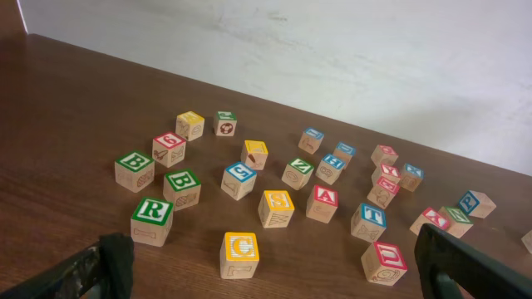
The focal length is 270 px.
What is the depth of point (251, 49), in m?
0.556
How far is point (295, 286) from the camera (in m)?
0.259
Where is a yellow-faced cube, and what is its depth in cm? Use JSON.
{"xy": [238, 252], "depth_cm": 23.9}
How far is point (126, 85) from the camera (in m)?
0.497
